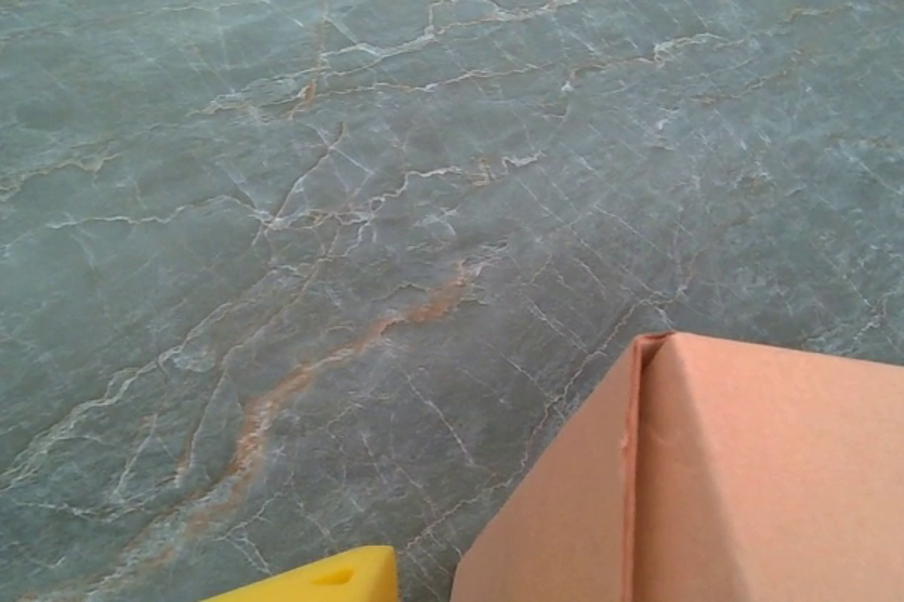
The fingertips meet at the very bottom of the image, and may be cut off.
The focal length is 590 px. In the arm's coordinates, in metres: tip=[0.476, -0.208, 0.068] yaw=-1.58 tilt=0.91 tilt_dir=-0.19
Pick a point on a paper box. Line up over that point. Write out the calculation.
Paper box: pixel (723, 540)
Spot straight below the gripper: (427, 592)
Offset right in the image ≈ 0.010 m
Offset up in the image ≈ -0.001 m
Image right, in the arm's axes = (cos(yaw), sin(yaw)) = (cos(-1.58), sin(-1.58)) = (-0.009, -1.000)
Image up, in the arm's axes = (-sin(yaw), cos(yaw)) = (1.000, -0.009)
Move = offset right × image right + offset up × image up = 0.010 × (-0.009, -1.000) + (-0.001) × (1.000, -0.009) = (-0.001, -0.010) m
New position = tip + move = (0.476, -0.208) + (-0.001, -0.010) = (0.475, -0.218) m
Distance to move = √((-0.001)² + (-0.010)²) = 0.010 m
Lined up before moving (within 0.02 m)? 0.010 < 0.02, so yes
